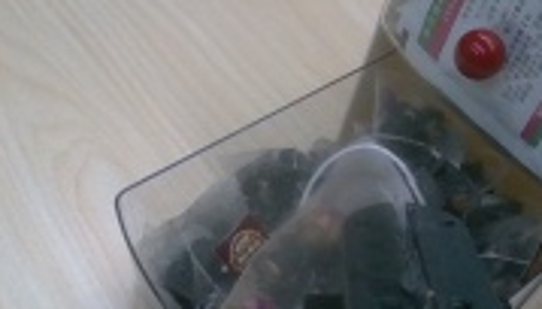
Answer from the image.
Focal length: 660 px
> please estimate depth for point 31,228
305 millimetres
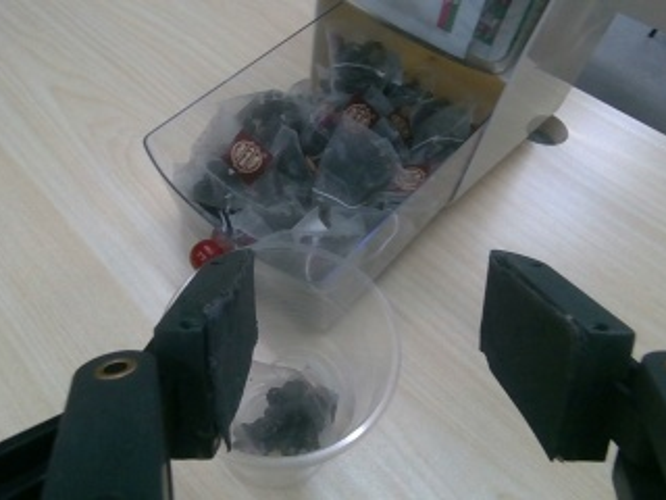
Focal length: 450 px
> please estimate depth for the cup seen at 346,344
232 millimetres
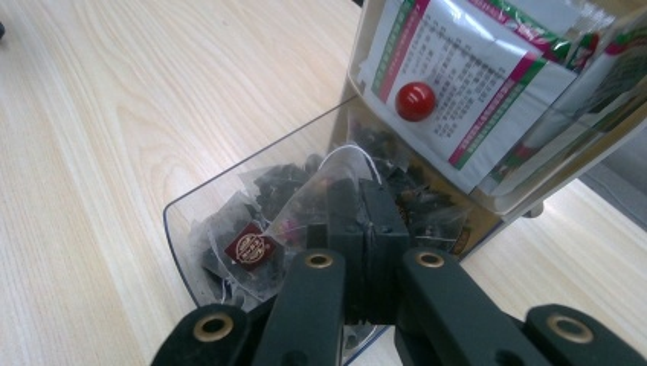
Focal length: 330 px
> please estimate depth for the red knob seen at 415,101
142 millimetres
